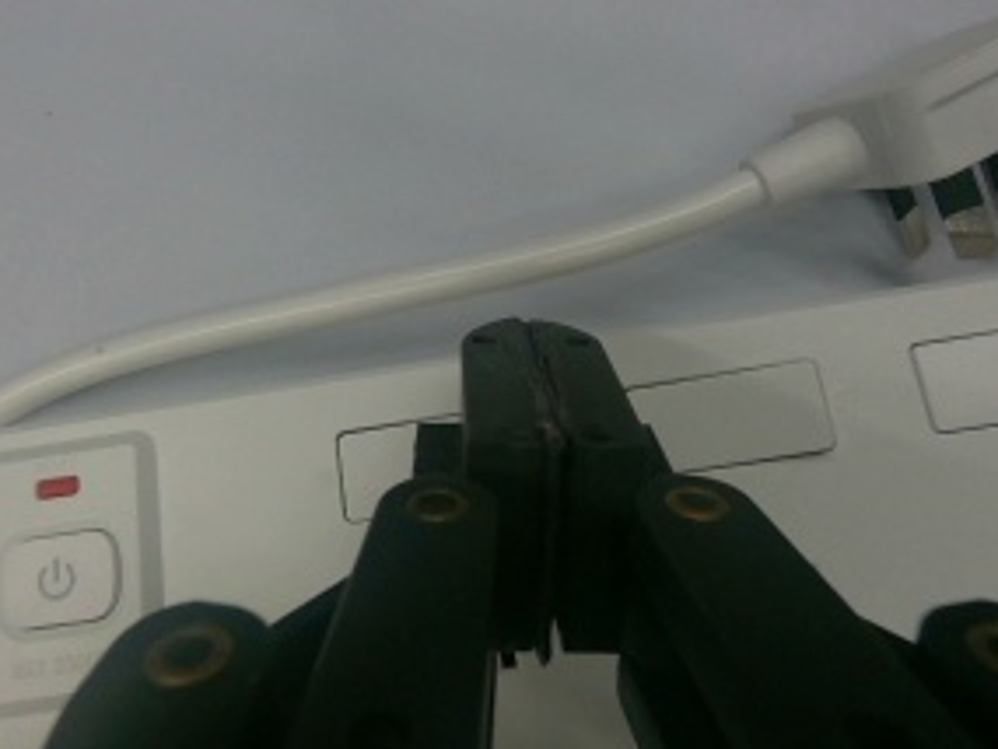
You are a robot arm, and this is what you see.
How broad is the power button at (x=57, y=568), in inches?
Approximately 0.5 in.
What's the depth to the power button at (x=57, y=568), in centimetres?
Around 11.3 cm.
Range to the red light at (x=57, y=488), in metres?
The camera is 0.116 m from the red light at (x=57, y=488).
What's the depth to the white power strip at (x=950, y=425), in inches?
The camera is 4.3 in from the white power strip at (x=950, y=425).
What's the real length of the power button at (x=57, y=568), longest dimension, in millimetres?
About 18 mm, I think.
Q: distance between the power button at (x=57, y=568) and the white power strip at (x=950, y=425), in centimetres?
That's roughly 13.3 cm.
